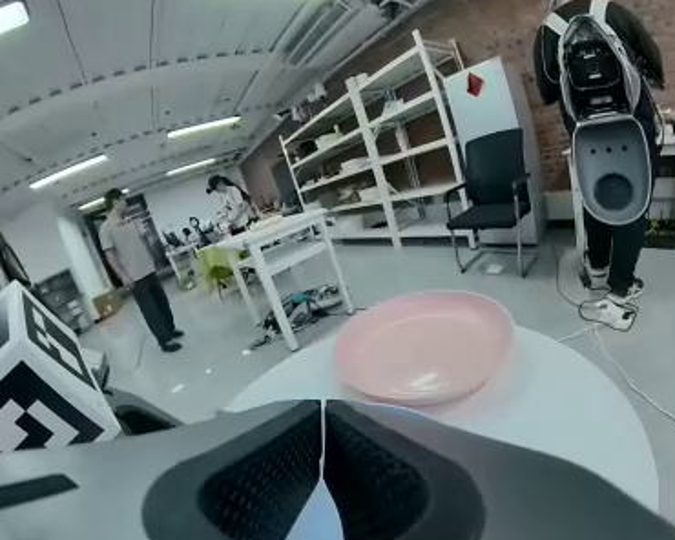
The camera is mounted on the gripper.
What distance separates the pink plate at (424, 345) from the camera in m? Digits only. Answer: 0.38
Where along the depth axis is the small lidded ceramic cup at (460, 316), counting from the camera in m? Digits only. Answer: Not in the image.
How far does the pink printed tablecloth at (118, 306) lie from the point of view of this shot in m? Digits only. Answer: Not in view.
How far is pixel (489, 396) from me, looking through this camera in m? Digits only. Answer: 0.26
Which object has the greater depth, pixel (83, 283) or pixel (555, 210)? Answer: pixel (83, 283)
